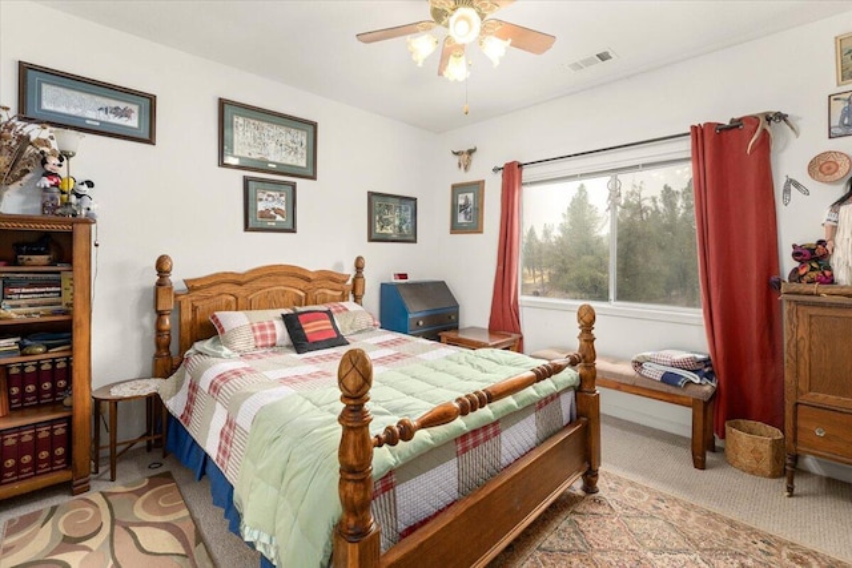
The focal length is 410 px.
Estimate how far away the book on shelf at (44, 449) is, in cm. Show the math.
Endpoints: (43, 424), (43, 473)
Physical size ≈ 26.4 cm
Apparent size = 473 - 424 = 49 px
Depth = focal length * physical size / apparent size = 410 * 26.4 / 49 = 220.9 cm
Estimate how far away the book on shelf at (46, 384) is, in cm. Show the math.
Endpoints: (46, 360), (46, 403)
Physical size ≈ 24.5 cm
Apparent size = 403 - 360 = 43 px
Depth = focal length * physical size / apparent size = 410 * 24.5 / 43 = 233.6 cm
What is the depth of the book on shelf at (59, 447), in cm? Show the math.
Endpoints: (60, 420), (60, 469)
Physical size ≈ 27.2 cm
Apparent size = 469 - 420 = 49 px
Depth = focal length * physical size / apparent size = 410 * 27.2 / 49 = 227.6 cm
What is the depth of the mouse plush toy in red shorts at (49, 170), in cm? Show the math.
Endpoints: (54, 153), (48, 188)
Physical size ≈ 20.2 cm
Apparent size = sqrt((54 - 48)^2 + (188 - 153)^2) = 36 px
Depth = focal length * physical size / apparent size = 410 * 20.2 / 36 = 230.1 cm
